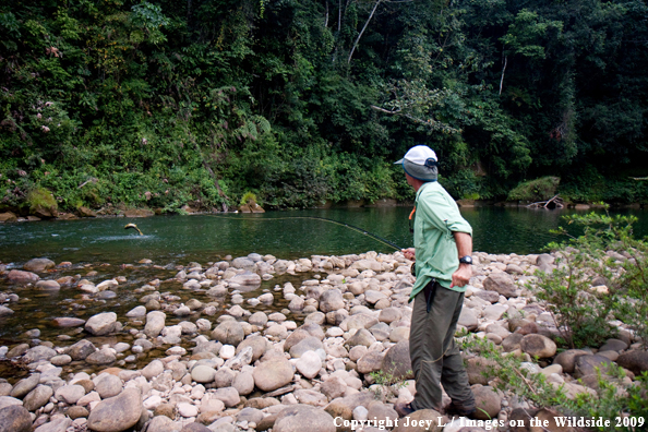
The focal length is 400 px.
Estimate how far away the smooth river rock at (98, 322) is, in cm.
381.8
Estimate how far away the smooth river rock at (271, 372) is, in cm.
293.9
